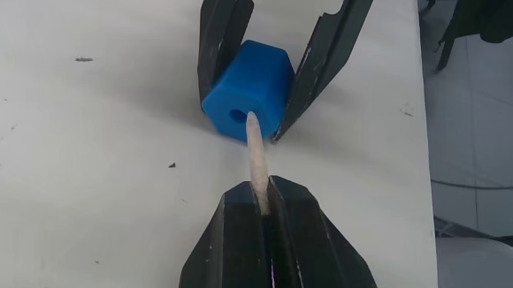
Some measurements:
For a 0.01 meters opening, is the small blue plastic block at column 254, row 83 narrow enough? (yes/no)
no
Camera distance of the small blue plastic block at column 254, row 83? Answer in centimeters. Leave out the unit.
12.5
